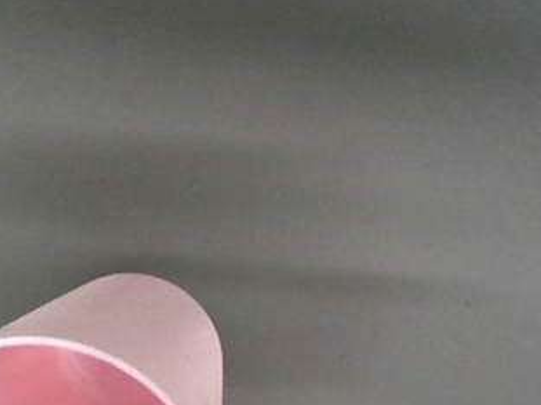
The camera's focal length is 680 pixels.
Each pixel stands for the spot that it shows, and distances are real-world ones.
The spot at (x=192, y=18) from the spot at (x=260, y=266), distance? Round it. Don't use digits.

Eleven centimetres

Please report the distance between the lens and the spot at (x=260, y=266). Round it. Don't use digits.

Thirty-one centimetres

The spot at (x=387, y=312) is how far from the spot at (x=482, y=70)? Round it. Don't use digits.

Twelve centimetres

